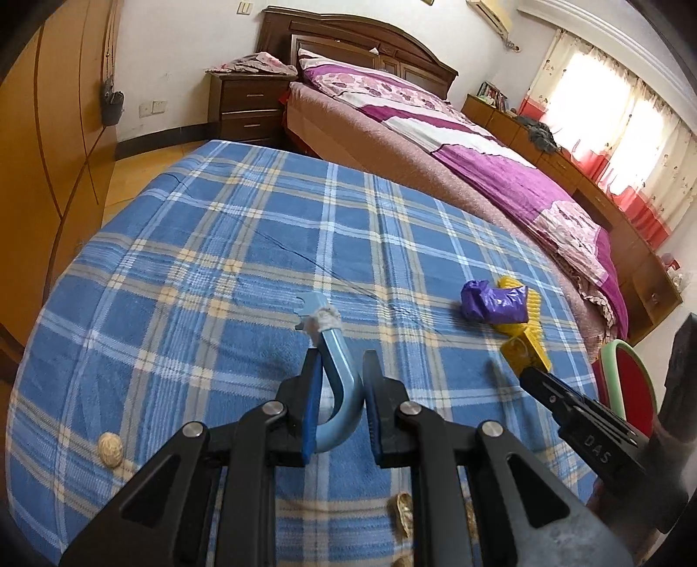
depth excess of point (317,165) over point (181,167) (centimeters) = 8
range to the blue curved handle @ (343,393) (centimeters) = 10
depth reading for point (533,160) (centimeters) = 216
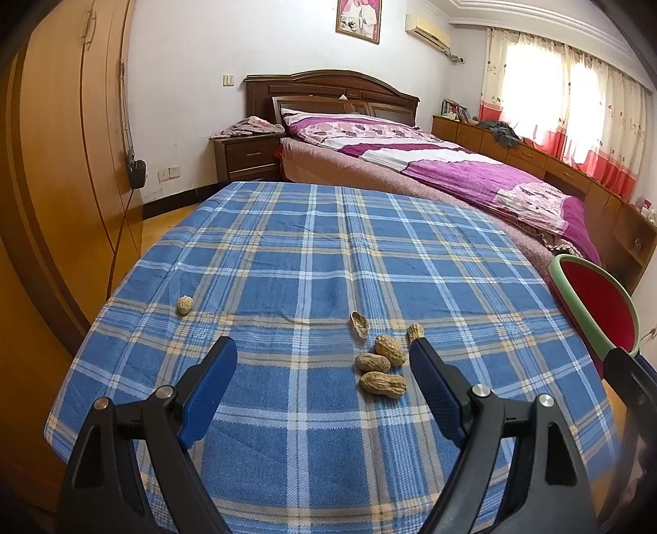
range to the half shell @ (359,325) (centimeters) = 21
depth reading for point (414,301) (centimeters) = 24
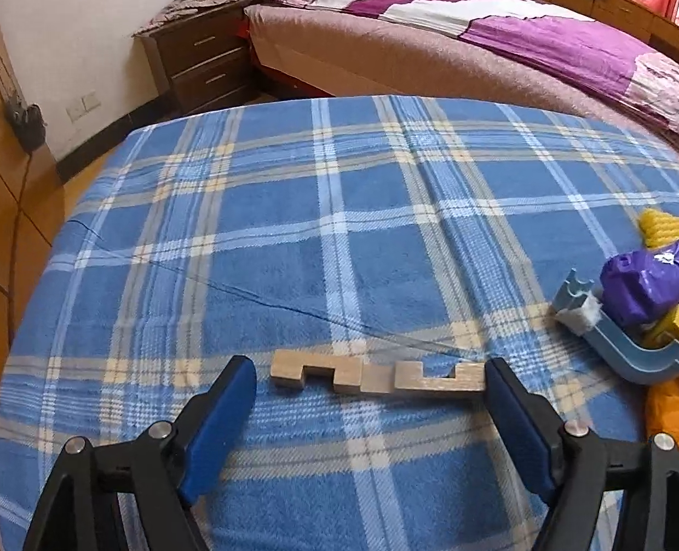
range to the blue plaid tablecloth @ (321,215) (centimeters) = 17
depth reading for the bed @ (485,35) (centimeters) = 61
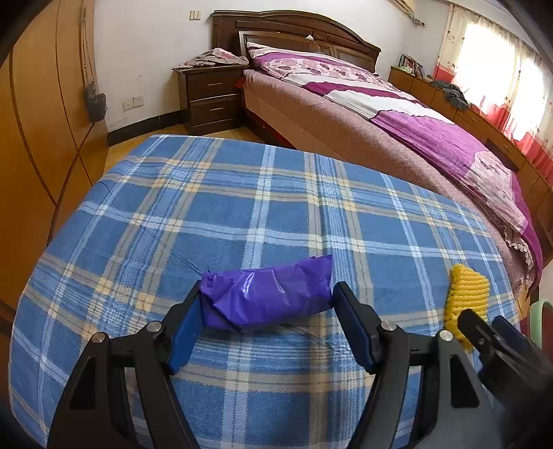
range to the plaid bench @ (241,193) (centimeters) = 19
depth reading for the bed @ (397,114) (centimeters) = 69
